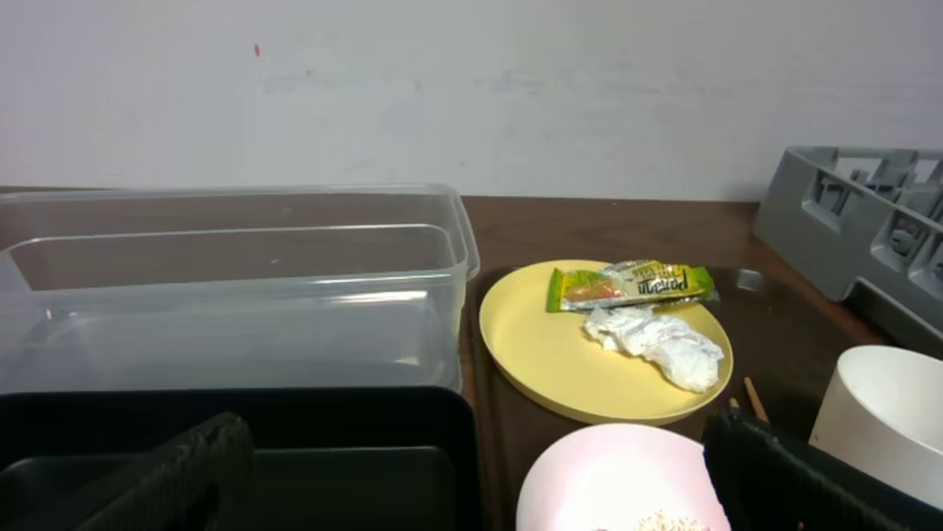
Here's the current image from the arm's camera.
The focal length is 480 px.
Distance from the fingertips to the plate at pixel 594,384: 25.6 centimeters.
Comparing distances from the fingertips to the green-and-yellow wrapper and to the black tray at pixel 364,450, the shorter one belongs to the black tray.
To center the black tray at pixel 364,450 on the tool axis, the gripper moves 6.4 centimeters left and 14.8 centimeters down.
